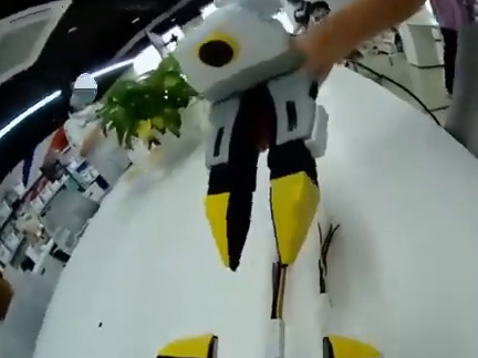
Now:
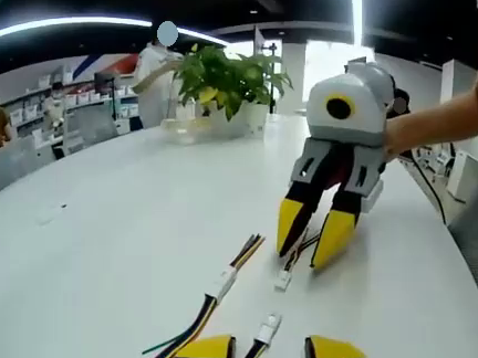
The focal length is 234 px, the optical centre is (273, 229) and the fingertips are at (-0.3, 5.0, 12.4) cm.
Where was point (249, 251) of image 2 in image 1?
[280, 289]
